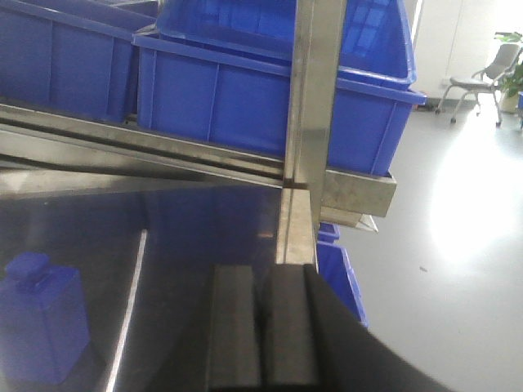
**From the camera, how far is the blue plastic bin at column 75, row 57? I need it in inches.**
26.8 in.

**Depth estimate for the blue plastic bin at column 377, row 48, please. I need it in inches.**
33.5 in.

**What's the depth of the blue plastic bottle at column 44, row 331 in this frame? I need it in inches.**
10.9 in.

